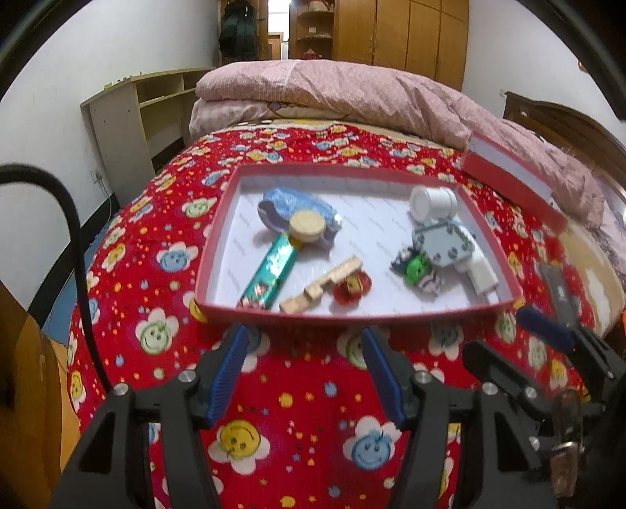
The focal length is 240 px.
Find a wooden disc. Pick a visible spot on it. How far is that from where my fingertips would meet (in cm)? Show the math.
Where the fingertips would meet: at (302, 330), depth ≈ 13.1 cm
Wooden disc: at (307, 225), depth ≈ 19.8 cm
Ahead = object depth - fingertip depth = 19.8 - 13.1 = 6.7 cm
Right of the fingertips ≈ 0.4 cm
Down from the fingertips ≈ -7.0 cm
Total distance = √(ahead² + right² + down²) = √(6.7² + 0.4² + (-7.0)²) = 9.7 cm
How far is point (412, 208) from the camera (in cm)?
24.6
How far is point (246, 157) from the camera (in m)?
0.35
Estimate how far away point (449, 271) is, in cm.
20.5
